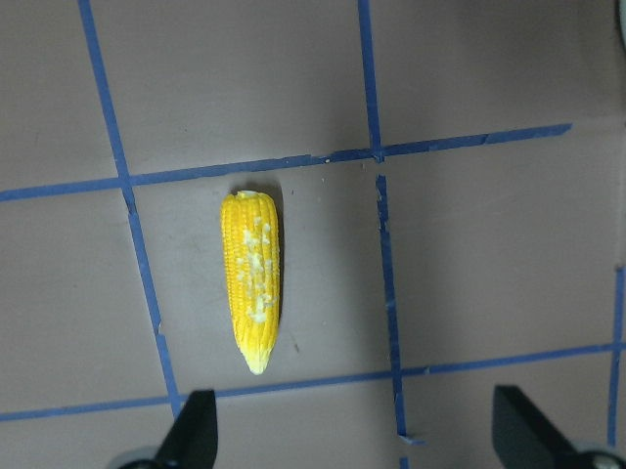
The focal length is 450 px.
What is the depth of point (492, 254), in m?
0.457
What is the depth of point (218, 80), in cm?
40.5
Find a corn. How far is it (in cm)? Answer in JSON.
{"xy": [248, 212], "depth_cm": 39.0}
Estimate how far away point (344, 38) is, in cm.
39.9
